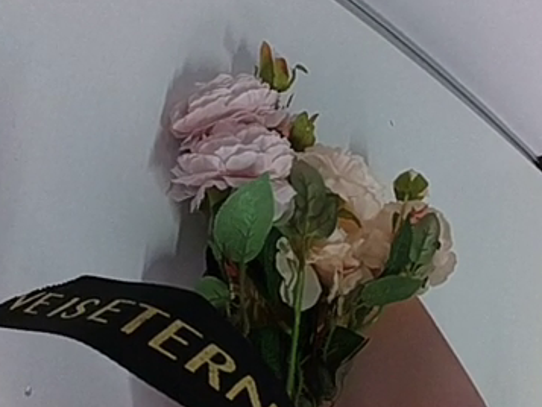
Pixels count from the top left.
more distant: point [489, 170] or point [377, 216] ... point [489, 170]
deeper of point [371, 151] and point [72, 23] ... point [371, 151]
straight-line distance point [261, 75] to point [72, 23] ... 0.131 m
